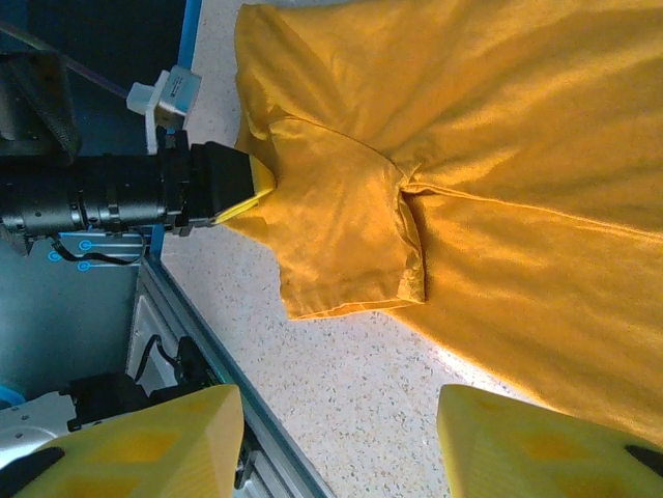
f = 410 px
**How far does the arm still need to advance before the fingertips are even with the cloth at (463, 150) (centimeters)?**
15.9 cm

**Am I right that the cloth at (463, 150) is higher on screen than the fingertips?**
Yes

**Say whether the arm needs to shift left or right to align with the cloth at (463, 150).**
Right

